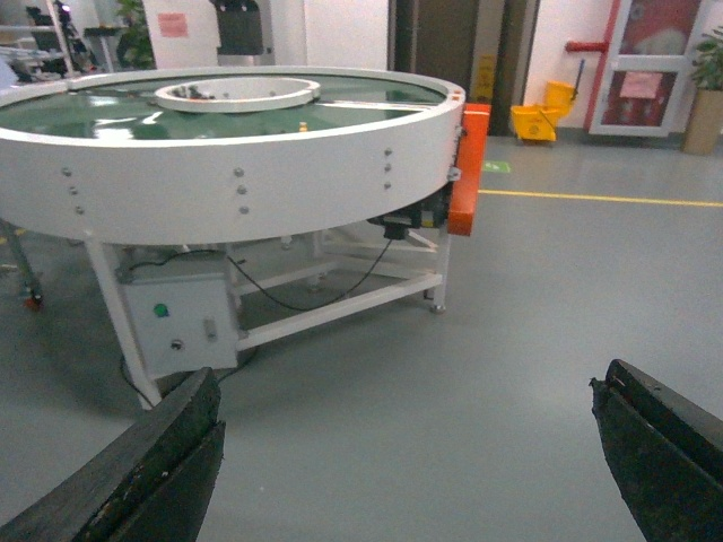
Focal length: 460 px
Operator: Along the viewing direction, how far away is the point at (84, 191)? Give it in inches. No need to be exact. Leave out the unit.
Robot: 41
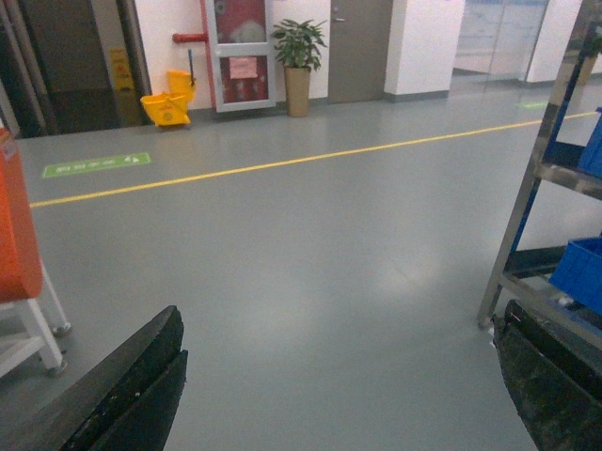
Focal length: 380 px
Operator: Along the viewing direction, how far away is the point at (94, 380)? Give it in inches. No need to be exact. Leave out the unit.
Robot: 3
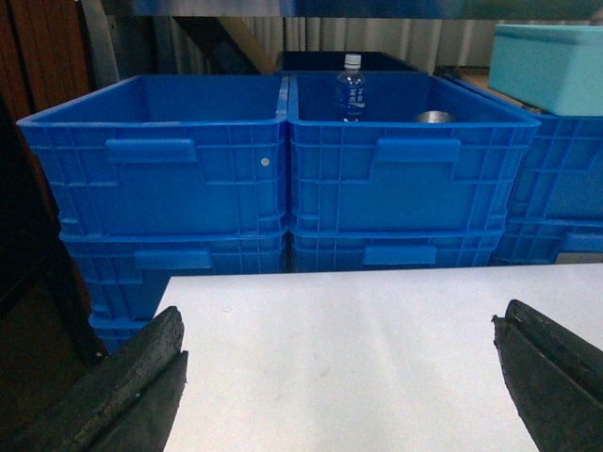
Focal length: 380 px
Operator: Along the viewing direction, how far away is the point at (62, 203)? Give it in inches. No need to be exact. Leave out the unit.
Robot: 19
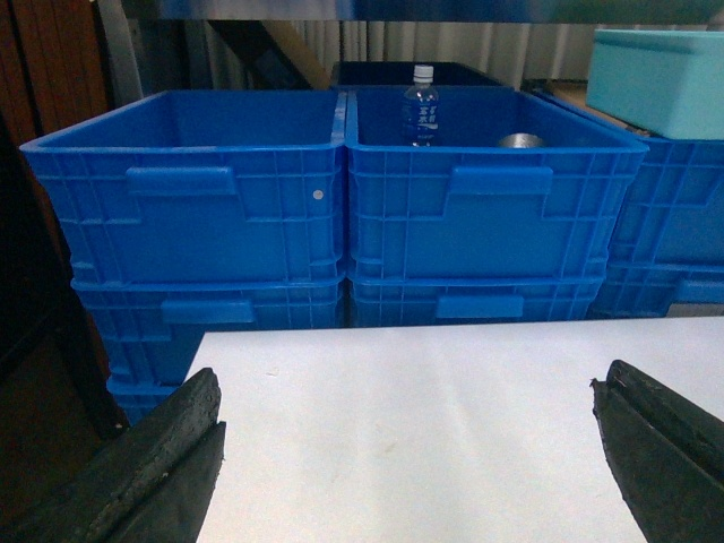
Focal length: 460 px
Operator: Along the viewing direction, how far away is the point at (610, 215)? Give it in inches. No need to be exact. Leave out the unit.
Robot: 20
